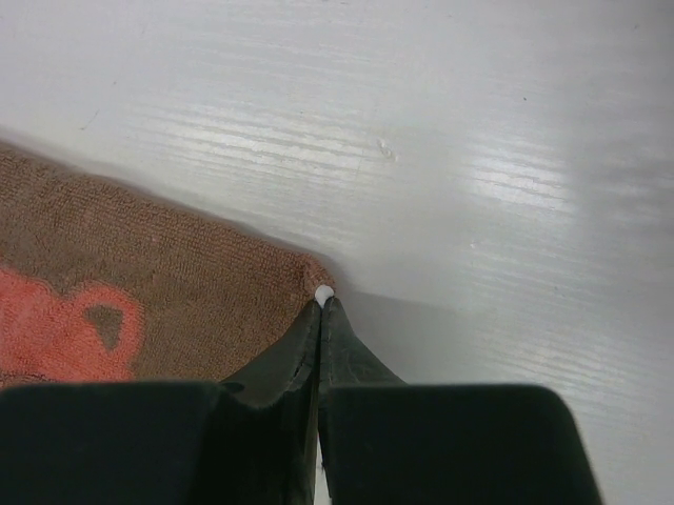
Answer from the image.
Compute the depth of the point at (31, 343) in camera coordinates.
Roughly 182 mm.

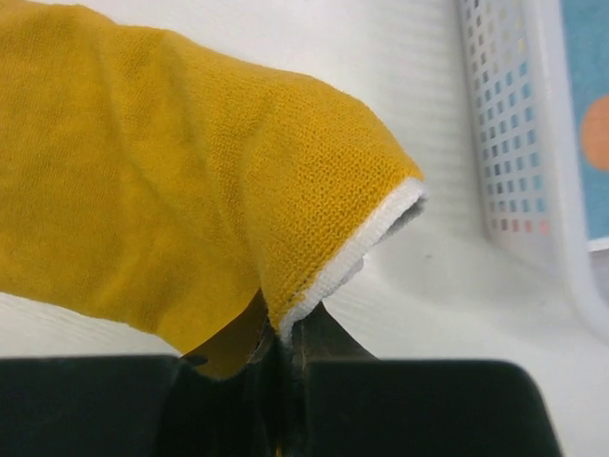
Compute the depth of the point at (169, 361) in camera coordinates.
Roughly 34 mm.

